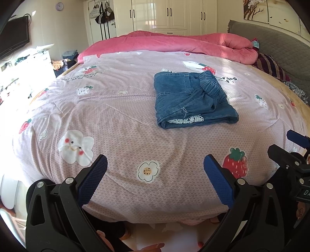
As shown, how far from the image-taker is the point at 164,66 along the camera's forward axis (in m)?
0.472

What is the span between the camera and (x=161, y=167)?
170 mm

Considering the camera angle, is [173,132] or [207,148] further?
[173,132]

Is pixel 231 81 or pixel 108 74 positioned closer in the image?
pixel 231 81

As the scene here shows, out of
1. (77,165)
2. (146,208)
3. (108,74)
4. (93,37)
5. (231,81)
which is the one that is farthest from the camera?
(93,37)

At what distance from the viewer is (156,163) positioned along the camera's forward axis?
0.174m

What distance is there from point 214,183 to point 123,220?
0.180 m

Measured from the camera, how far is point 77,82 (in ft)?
1.356

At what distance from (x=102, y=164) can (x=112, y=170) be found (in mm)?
85

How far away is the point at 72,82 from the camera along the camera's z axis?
42.0 centimetres

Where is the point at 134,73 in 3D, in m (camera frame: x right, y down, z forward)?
(-0.080, -0.194, 0.425)

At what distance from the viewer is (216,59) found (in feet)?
1.918

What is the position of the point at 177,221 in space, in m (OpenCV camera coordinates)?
(0.039, 0.171, 0.154)

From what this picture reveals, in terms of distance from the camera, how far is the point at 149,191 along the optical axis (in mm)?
155

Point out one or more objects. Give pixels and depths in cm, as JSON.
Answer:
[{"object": "bed", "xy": [120, 120], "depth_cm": 24.1}]

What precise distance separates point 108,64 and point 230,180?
0.671m

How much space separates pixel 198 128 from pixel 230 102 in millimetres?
152

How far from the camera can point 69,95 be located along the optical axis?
0.336 meters
